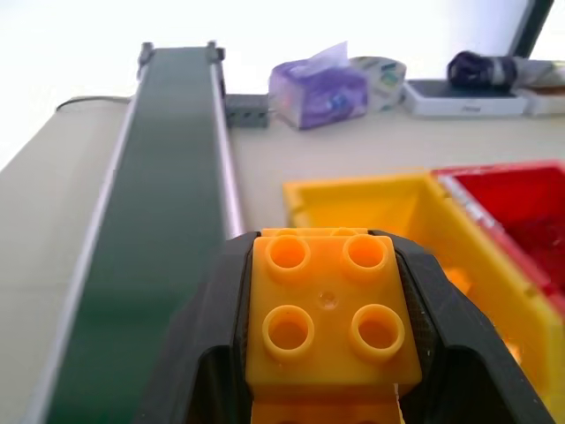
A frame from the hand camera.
Judging from the image, how far is the surface at 177,155 from the surface at 343,291? (Unit: cm) Round it.
Answer:
The direct distance between the surface at 177,155 and the surface at 343,291 works out to 26 cm.
Could you estimate how far the block at 329,309 is from the camera? (Unit: cm) Round it. If something is missing from the image, reply "can't see it".
Answer:
Looking through the camera, the block at 329,309 is about 7 cm away.
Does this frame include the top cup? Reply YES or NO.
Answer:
NO
